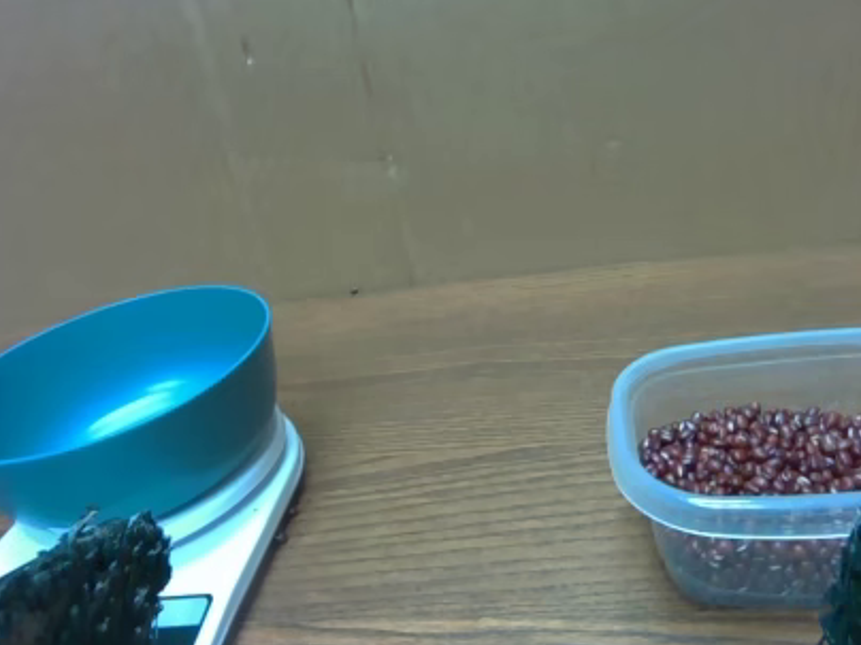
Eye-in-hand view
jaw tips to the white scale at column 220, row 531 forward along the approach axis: 7.6 in.
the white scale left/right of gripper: Left.
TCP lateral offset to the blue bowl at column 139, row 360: Left: 9.1 in.
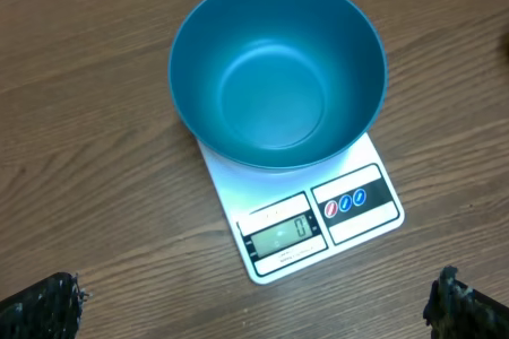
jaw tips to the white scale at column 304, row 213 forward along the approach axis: 8.2 in.
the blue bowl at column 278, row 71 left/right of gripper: Right.
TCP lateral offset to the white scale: Right: 1.6 in.
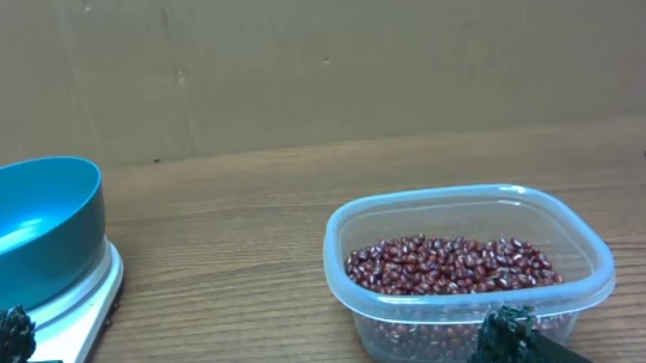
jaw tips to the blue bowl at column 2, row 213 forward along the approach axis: 11.7 in.
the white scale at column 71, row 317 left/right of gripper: Left.
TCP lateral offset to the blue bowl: Left: 9.5 in.
